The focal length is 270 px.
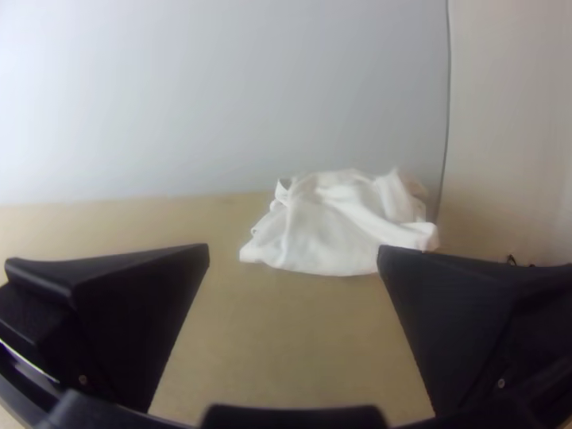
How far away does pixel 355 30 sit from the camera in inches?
21.10

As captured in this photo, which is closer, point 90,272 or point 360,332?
point 90,272

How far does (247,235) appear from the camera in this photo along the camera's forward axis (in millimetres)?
406

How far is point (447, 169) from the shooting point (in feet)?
2.39

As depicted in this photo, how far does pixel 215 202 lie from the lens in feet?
1.70

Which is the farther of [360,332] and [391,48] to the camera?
[391,48]

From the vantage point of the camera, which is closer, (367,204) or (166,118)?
(367,204)

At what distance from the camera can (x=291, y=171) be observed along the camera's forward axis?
0.68 metres

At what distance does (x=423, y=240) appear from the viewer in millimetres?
275

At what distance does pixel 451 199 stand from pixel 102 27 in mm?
1158

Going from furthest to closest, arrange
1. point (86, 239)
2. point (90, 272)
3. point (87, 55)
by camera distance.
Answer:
point (87, 55) > point (86, 239) > point (90, 272)

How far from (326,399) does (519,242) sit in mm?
1350

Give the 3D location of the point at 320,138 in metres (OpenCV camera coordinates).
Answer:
(0.085, -0.186, 0.649)

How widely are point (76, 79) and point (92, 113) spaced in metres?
0.12

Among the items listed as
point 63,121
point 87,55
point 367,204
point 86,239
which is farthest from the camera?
point 63,121

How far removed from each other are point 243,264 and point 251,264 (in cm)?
1.1

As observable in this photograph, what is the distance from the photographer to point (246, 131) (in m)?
0.62

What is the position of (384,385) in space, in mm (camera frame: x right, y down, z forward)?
(75, 140, 177)

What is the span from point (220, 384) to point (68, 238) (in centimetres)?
40.5

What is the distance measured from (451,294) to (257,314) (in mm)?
228

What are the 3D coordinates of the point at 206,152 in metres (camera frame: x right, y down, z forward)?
(-0.193, -0.146, 0.631)

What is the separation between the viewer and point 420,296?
0.08 metres

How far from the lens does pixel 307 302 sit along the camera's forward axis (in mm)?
276
